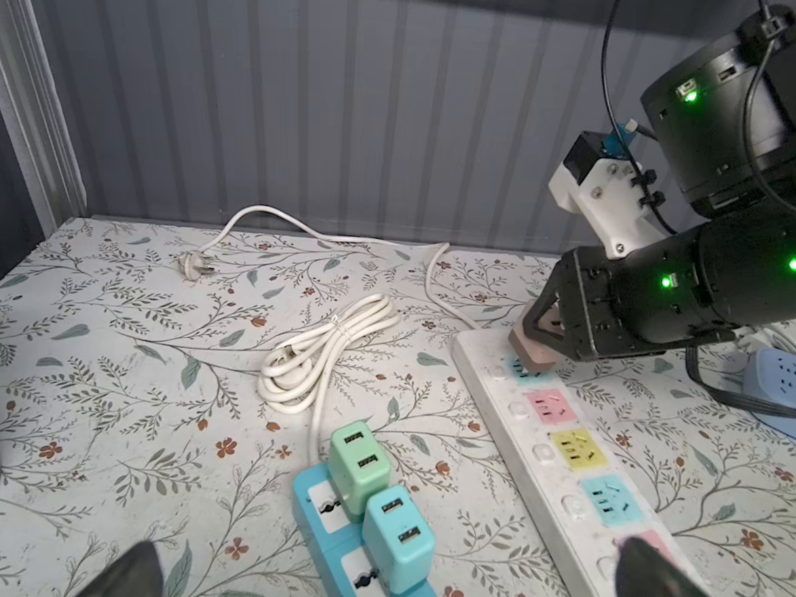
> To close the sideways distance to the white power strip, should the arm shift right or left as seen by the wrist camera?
Right
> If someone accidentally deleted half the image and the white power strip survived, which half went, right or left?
Left
